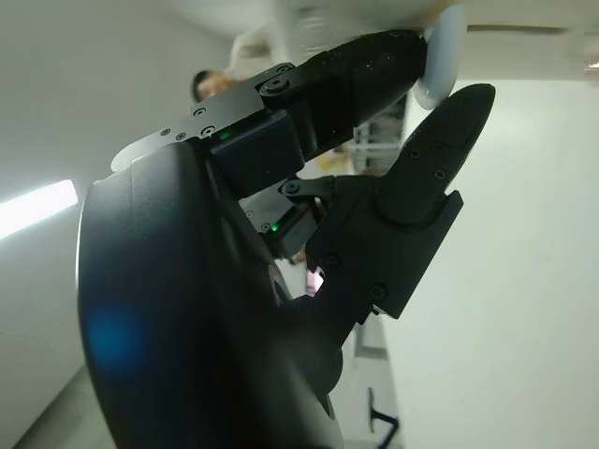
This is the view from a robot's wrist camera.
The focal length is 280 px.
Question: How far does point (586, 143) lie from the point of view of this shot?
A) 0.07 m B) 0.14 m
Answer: B)

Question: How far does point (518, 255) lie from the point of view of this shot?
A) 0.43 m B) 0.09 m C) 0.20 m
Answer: C)

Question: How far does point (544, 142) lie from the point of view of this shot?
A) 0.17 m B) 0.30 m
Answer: A)

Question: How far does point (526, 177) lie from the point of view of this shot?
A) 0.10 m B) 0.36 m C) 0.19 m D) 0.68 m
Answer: C)

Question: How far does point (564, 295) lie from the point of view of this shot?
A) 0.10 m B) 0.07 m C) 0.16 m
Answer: C)

